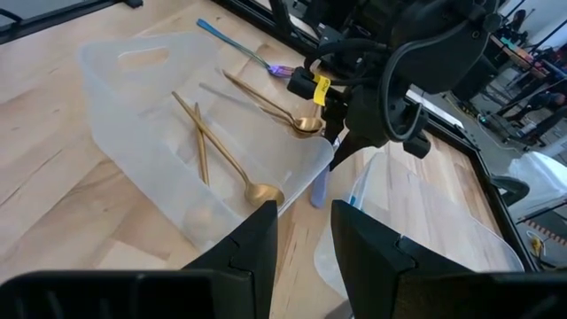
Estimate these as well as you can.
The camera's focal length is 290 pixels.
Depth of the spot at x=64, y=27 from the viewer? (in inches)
Looks like 13.2 in.
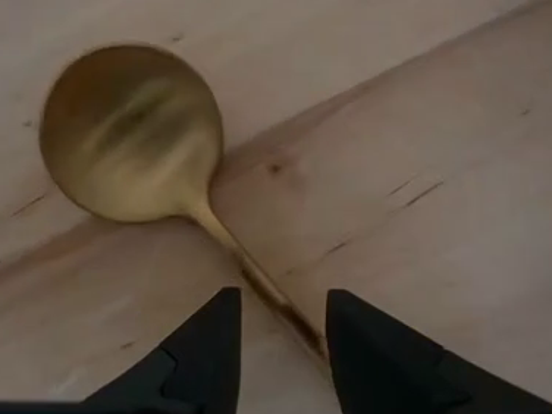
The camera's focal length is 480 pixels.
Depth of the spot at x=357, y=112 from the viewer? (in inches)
Looks like 4.6 in.
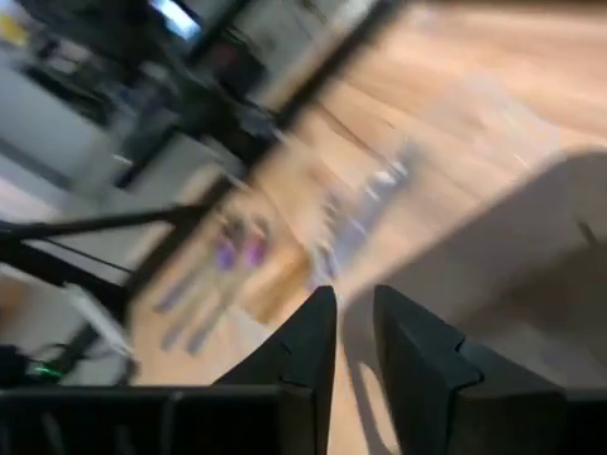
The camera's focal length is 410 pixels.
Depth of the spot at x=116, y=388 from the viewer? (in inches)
Looks like 1.4 in.
